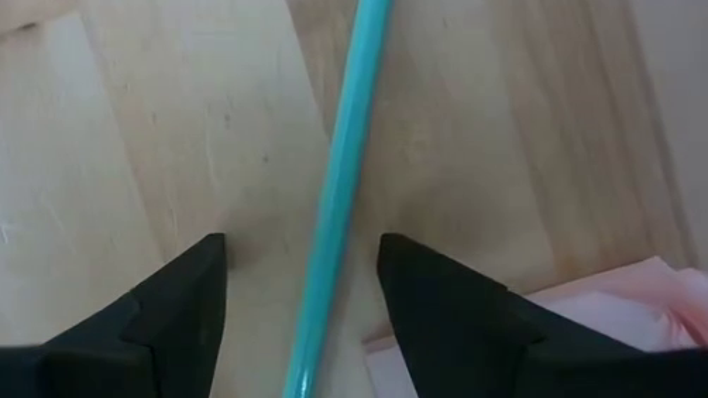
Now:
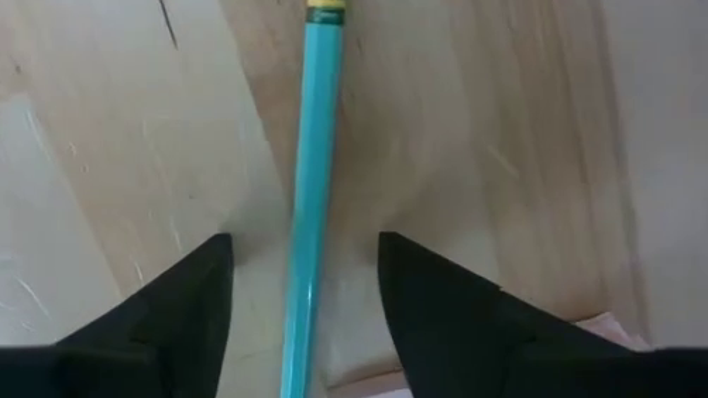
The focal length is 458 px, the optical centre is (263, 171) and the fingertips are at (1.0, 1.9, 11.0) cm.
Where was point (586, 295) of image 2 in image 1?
[630, 238]
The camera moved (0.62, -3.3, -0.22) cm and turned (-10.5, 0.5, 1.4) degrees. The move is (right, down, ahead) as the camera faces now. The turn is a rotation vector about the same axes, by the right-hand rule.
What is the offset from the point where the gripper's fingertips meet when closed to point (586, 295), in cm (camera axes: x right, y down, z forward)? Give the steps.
Same point in image 1: (630, 238)
Lens distortion: small
Without the rotation = (630, 238) rotated by (10.5, -0.5, -1.4) degrees = (621, 145)
Disparity in y = 145 - 295 = -150 px
Pixels from centre = 145 - 171 = -26 px
Depth = (focal length · move down - pixels from centre · move ahead) / disparity = (458 · (-3.3) - (-26) · (-0.22)) / (-150) = (-1511.4 - 5.72) / (-150) = -1517.12 / (-150) = 10.1 cm
Right of the camera = (x - centre x) · depth / focal length = (586 - 263) · 10.1 / 458 = 7.1 cm
Down from the camera = (y - centre y) · depth / focal length = (295 - 171) · 10.1 / 458 = 2.7 cm
From the fingertips = (right, down, depth) - fingertips = (7.1, 2.7, 10.1) - (1.0, 1.9, 11.0) = (6.1, 0.8, -0.9) cm
Would closing now pinch that exact spot? no
